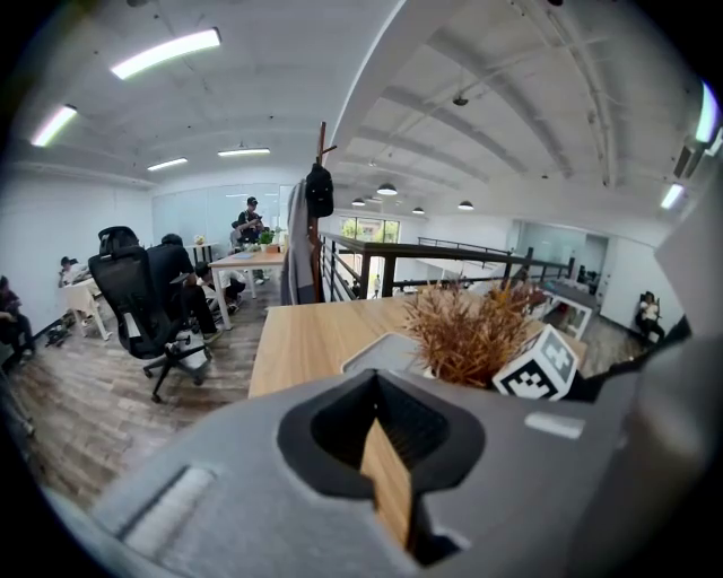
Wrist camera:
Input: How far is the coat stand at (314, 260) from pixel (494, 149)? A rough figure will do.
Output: 497 centimeters
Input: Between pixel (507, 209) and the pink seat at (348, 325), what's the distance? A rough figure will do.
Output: no pink seat in view
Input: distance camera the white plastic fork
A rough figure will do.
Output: not visible
